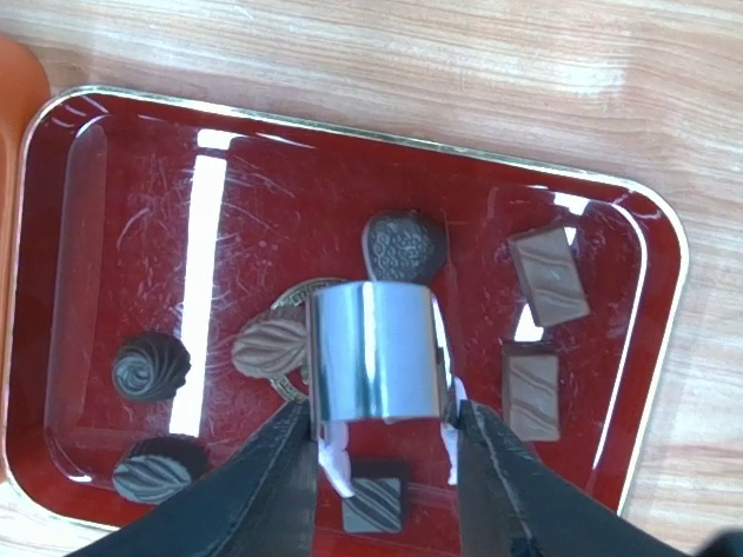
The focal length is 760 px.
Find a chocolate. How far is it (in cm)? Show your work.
Location: (404, 244)
Edge pixels: (362, 243), (447, 250)
Size in pixels = √((447 - 362)² + (250 - 243)²) = 85 px
True size ≈ 3.1 cm
Distance = focal length × true size / size in pixels = 760 × 3.1 / 85 = 27.7 cm
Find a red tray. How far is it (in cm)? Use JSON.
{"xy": [64, 160], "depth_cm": 28.5}
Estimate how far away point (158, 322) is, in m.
0.299
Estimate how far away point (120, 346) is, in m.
0.295
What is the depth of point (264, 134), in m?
0.281
